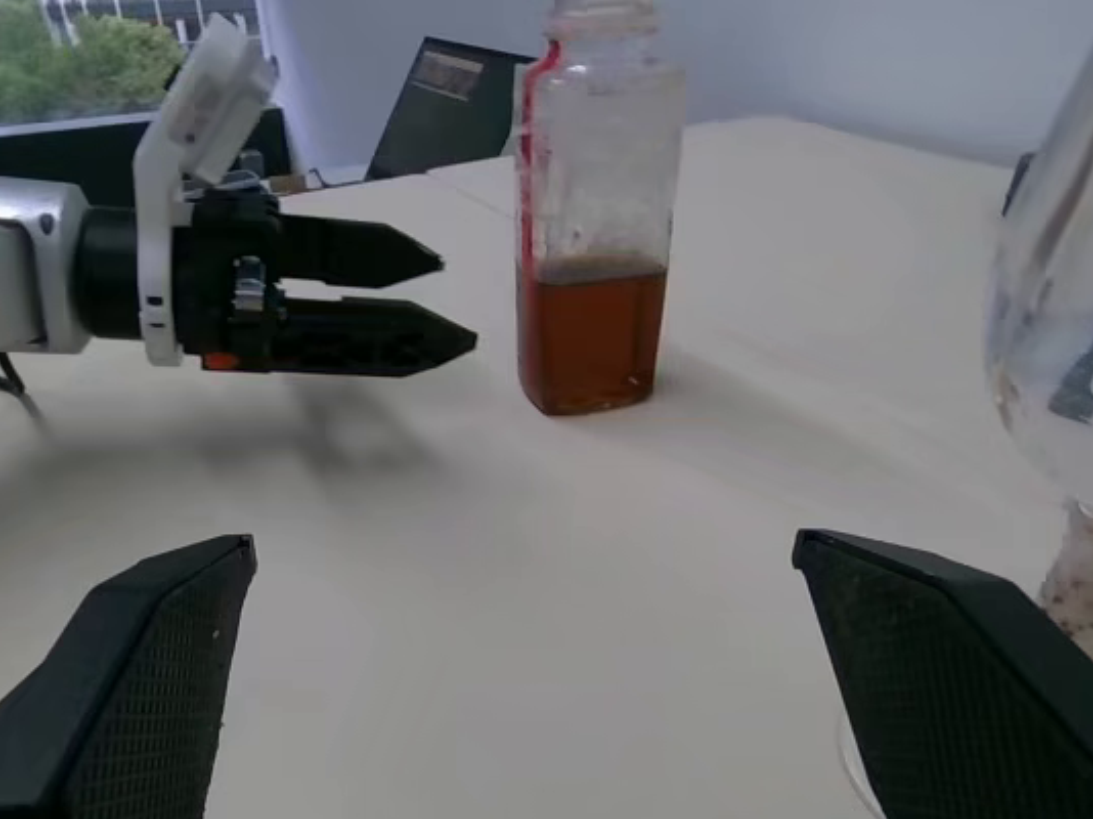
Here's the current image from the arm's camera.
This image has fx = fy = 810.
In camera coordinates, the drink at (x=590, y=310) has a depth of 13.2 inches.
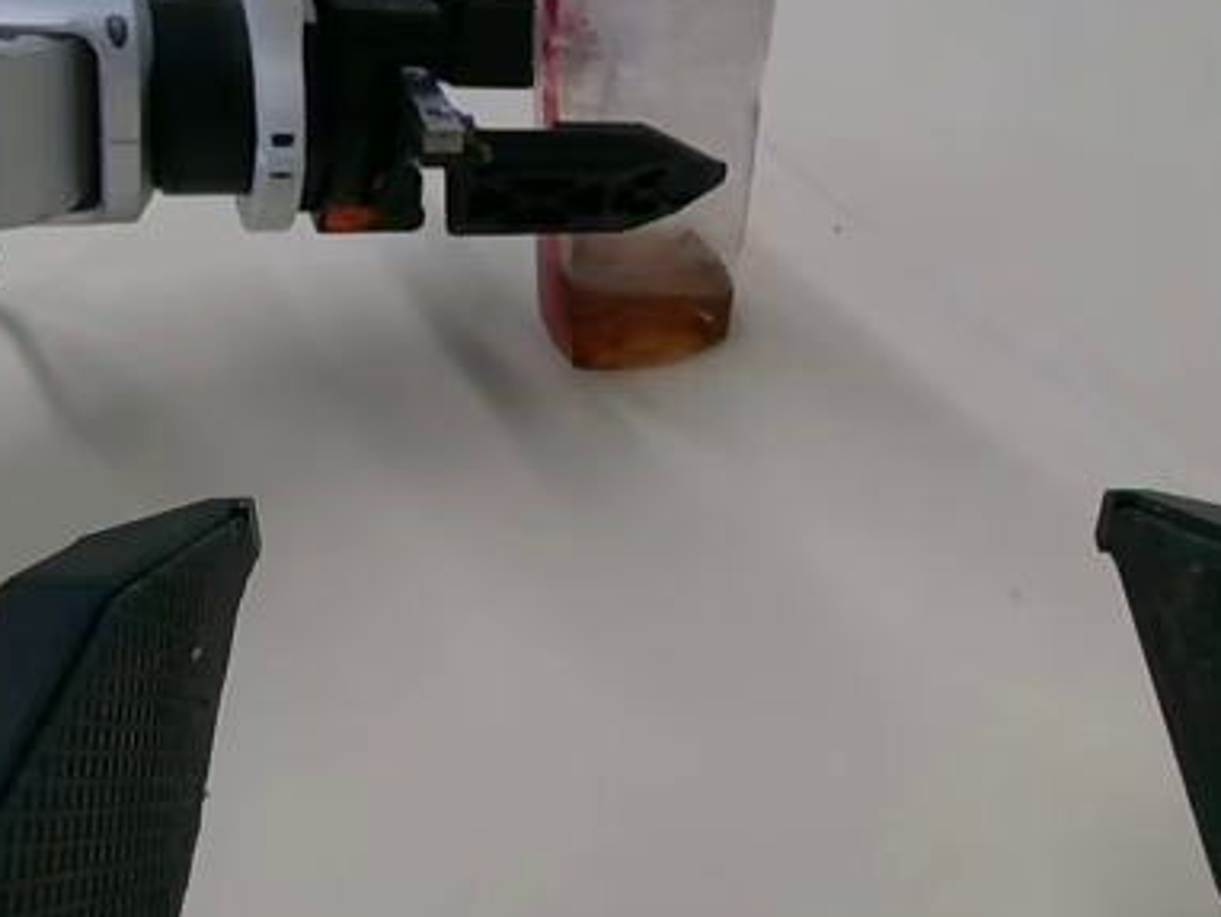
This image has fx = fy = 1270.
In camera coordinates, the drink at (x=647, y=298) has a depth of 15.0 inches.
